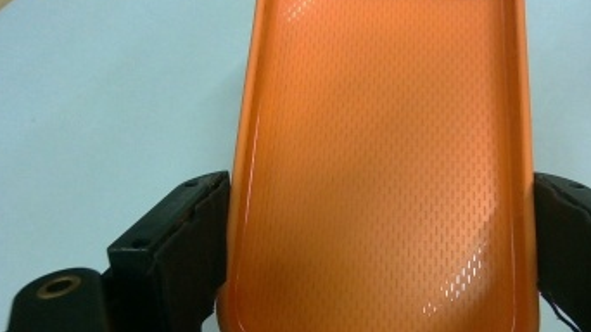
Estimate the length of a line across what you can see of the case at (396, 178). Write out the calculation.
True span ≈ 7.0 cm
Edge pixels: (234, 178), (533, 178)
Span in the image = 533 - 234 = 299 px
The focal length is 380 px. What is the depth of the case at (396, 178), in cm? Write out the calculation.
Distance = focal length · true span / span in the image = 380 · 7.0 / 299 = 8.9 cm
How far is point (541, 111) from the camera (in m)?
0.182
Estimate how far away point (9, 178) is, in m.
0.204
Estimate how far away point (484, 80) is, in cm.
9.6
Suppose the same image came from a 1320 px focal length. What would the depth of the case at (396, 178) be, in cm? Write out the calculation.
Distance = focal length · true span / span in the image = 1320 · 7.0 / 299 = 30.9 cm
